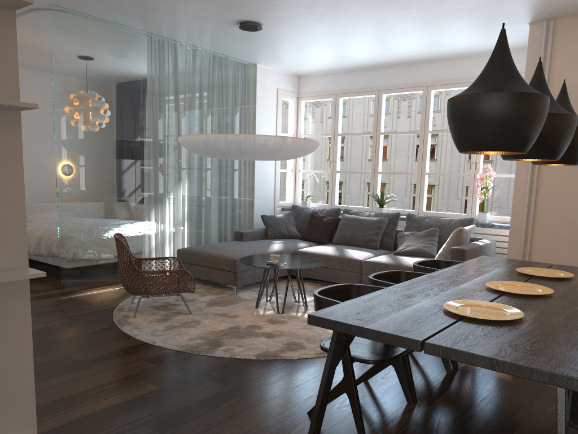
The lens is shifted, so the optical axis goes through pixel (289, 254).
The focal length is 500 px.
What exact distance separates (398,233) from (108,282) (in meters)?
3.37

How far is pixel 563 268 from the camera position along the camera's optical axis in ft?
12.0

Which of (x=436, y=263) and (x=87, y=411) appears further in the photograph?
(x=436, y=263)

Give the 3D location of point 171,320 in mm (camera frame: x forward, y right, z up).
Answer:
(4375, -1031, -574)

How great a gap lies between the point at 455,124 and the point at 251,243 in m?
4.31

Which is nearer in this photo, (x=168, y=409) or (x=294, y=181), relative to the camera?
(x=168, y=409)

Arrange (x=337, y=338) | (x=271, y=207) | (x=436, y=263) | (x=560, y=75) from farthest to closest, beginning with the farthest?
(x=271, y=207), (x=560, y=75), (x=436, y=263), (x=337, y=338)

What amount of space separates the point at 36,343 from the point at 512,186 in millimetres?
58518

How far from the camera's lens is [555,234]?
479cm

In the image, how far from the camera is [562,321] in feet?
7.32

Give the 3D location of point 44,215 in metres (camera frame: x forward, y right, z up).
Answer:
(7.29, -3.56, 0.58)

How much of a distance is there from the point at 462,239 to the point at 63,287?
4043 millimetres

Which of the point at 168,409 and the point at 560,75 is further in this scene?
the point at 560,75

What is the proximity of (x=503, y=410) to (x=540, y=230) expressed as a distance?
2.61m

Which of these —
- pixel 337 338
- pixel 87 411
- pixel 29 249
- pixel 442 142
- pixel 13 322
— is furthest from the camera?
pixel 442 142

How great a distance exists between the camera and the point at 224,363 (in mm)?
3441

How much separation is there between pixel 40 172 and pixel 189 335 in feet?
17.9

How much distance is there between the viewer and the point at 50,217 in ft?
23.8

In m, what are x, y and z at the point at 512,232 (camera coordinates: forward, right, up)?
(5.03, 2.25, 0.22)

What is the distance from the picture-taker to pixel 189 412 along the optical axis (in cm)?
272

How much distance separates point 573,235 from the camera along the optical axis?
4693 mm

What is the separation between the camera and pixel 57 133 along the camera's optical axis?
4.80m

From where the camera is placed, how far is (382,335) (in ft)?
6.58
